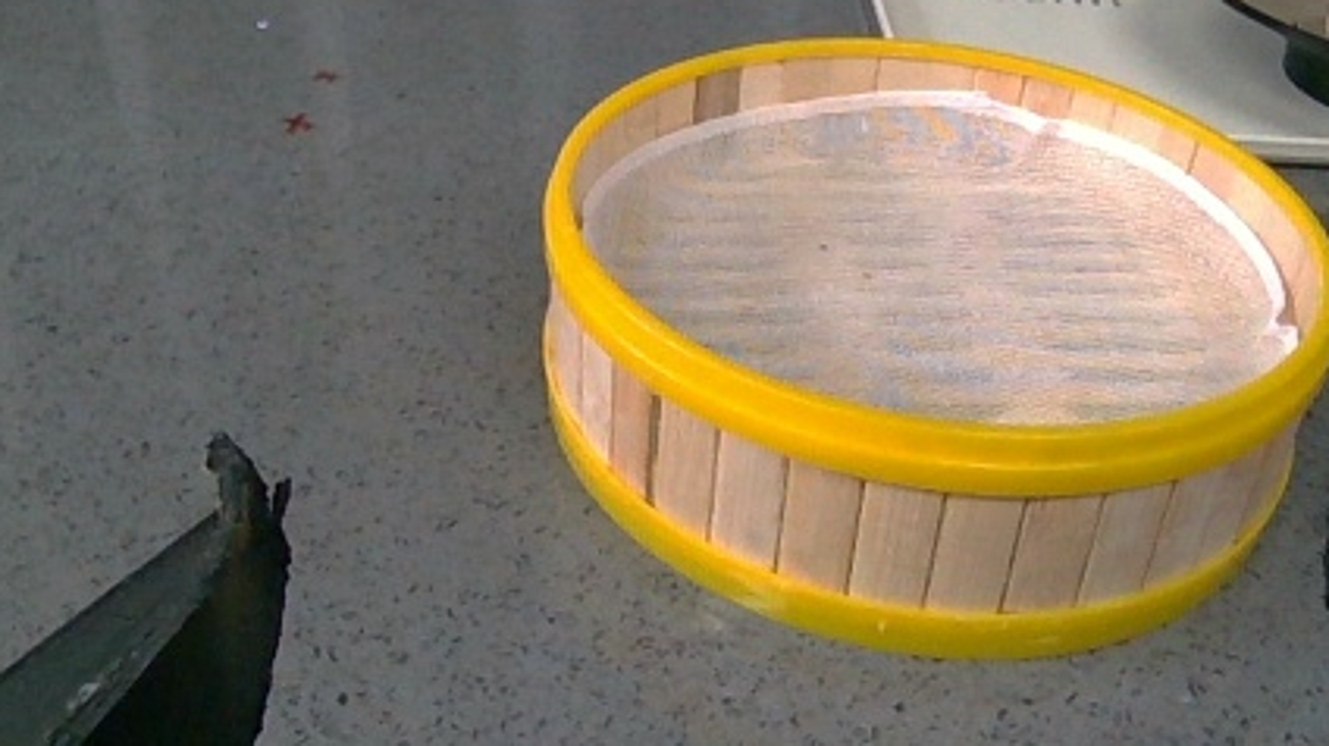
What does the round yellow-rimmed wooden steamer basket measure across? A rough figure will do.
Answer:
About 19 cm.
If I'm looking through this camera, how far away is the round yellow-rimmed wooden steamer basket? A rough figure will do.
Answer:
About 28 cm.
